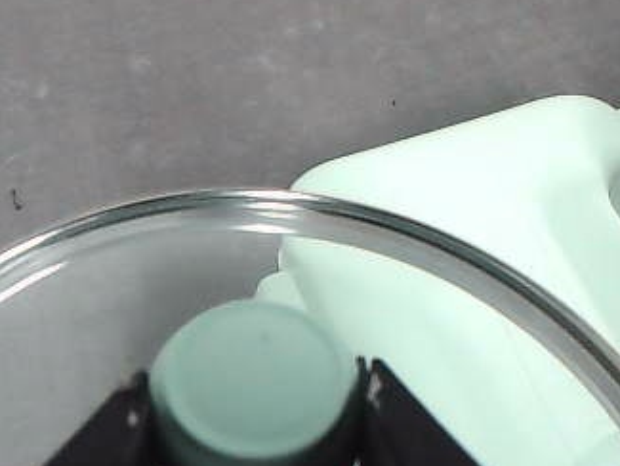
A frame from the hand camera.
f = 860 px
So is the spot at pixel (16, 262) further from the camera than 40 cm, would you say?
No.

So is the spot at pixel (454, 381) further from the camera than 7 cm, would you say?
Yes.

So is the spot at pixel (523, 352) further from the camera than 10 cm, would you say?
Yes.

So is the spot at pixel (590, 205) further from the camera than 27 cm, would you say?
Yes.

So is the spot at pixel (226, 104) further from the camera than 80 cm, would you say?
No.

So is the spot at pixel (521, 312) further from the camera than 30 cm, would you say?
No.

